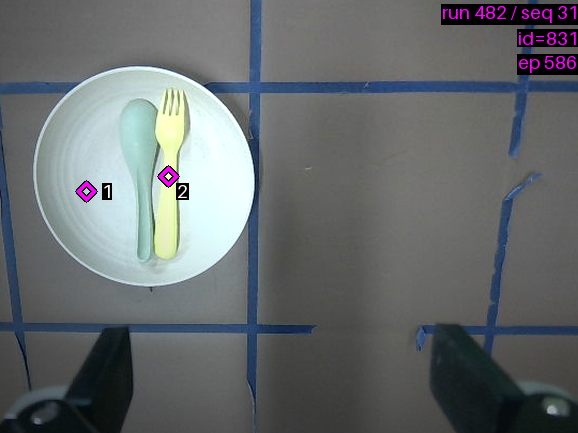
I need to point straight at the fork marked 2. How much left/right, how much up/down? left by 8.8 cm, up by 1.2 cm
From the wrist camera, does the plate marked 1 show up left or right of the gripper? left
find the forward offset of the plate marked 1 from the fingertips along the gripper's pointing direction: around 31.7 cm
